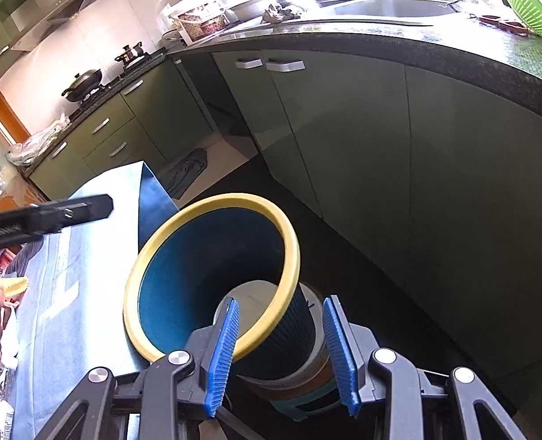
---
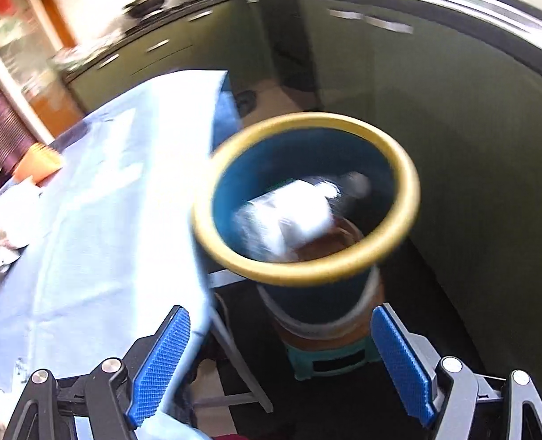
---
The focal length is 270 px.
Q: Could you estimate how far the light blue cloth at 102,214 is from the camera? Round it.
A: From the viewpoint of this photo, the light blue cloth at 102,214 is 25 centimeters away.
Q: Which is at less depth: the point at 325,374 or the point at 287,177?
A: Comparing how far the point at 325,374 and the point at 287,177 are from the camera, the nearer is the point at 287,177.
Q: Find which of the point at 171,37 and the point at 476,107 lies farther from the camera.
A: Checking the point at 171,37 against the point at 476,107, the farther from the camera turns out to be the point at 171,37.
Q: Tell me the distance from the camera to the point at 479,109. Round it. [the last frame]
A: The camera's distance to the point at 479,109 comes out to 33 centimeters.
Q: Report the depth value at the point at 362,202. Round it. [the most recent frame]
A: The point at 362,202 lies at roughly 35 centimeters from the camera.
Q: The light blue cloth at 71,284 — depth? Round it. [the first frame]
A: Measured from the camera, the light blue cloth at 71,284 is 30 centimeters away.
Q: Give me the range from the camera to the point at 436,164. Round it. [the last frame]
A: Measured from the camera, the point at 436,164 is 52 centimeters away.
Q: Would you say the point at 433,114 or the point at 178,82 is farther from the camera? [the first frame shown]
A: For the point at 433,114 versus the point at 178,82, the deeper object is the point at 178,82.
